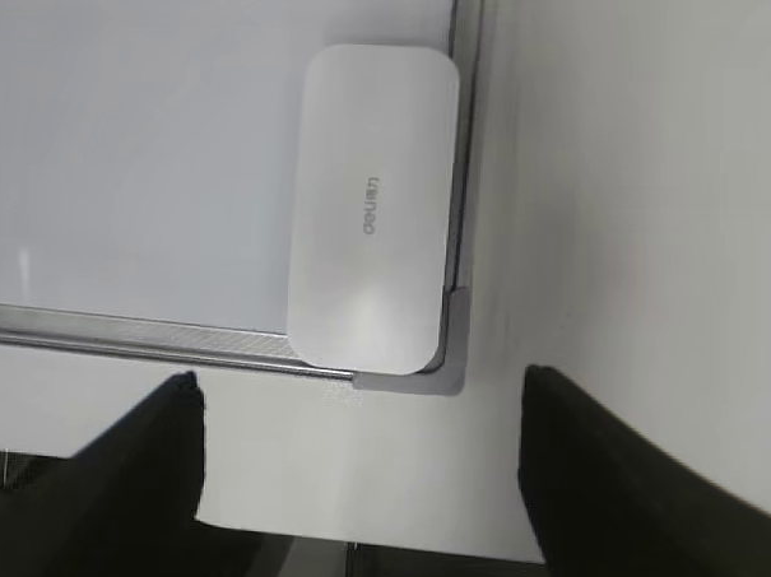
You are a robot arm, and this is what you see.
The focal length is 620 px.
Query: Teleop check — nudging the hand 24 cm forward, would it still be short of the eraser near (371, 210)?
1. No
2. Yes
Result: 1
